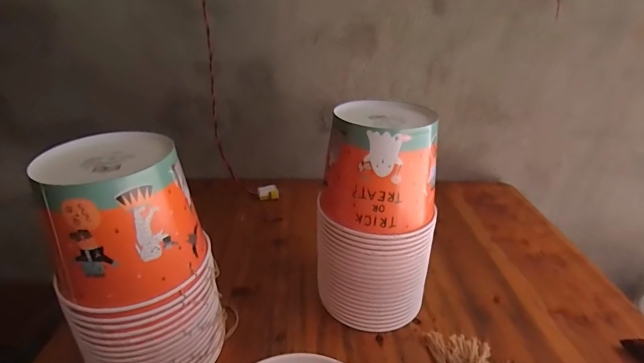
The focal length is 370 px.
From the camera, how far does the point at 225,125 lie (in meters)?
0.843

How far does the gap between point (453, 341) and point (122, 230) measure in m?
0.428

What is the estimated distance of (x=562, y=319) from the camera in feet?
1.812

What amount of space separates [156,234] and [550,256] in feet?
2.125

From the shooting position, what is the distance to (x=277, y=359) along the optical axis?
0.342 m

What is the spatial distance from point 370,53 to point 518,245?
491 mm

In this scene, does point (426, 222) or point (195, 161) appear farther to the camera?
point (195, 161)

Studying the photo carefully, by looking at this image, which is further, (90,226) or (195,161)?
(195,161)

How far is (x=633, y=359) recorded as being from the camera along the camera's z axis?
0.487 m

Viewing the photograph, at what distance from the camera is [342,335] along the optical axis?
1.730 ft

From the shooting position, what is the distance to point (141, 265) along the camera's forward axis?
1.200ft

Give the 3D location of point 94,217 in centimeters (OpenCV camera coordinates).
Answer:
(-20.2, 3.2, 33.3)

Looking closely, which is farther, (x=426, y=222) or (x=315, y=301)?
(x=315, y=301)

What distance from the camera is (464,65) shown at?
829 millimetres

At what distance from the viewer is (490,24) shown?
78.5 centimetres

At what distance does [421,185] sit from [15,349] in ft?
2.935

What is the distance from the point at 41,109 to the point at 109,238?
92.8cm

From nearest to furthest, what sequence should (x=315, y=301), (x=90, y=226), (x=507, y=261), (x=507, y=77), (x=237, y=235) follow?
1. (x=90, y=226)
2. (x=315, y=301)
3. (x=507, y=261)
4. (x=237, y=235)
5. (x=507, y=77)

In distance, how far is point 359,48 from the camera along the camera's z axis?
2.676ft

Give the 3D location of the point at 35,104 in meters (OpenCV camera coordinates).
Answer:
(-0.768, -0.206, 1.004)

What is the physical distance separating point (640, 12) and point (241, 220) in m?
0.923

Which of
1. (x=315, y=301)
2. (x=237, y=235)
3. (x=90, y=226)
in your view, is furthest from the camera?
(x=237, y=235)

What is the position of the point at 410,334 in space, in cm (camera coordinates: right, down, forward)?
(12.5, 21.5, 52.6)
